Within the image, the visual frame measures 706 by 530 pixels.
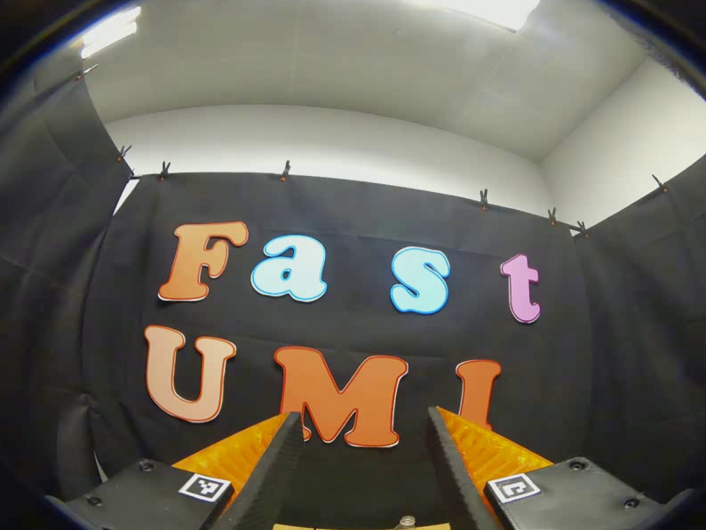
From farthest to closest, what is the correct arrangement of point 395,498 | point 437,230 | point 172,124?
point 172,124, point 437,230, point 395,498

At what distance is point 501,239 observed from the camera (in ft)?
2.731

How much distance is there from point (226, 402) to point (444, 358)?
558 mm

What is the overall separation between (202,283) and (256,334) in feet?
0.722

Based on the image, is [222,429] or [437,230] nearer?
[222,429]

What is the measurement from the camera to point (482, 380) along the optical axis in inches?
24.02

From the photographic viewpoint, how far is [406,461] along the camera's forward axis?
55.0cm

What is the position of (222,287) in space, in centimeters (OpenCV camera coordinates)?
(-33.6, 6.0, 67.5)

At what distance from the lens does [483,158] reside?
2027 millimetres

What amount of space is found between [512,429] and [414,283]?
0.545m

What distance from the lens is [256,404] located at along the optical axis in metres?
0.574

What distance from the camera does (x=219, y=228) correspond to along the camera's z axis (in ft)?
2.432

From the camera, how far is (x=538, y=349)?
2.091 feet

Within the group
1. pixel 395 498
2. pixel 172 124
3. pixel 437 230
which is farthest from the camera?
pixel 172 124

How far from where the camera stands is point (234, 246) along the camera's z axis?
726 mm

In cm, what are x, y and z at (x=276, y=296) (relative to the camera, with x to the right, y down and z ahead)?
(-18.9, 8.6, 67.7)

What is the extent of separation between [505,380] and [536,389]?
11.8 centimetres

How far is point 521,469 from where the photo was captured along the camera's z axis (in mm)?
61

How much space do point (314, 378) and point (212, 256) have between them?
0.449m

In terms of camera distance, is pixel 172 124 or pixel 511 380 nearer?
pixel 511 380

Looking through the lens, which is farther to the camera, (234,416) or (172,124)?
(172,124)

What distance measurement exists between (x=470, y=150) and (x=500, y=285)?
1.821m

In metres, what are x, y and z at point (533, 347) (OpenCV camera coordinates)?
(0.501, 0.249, 0.642)
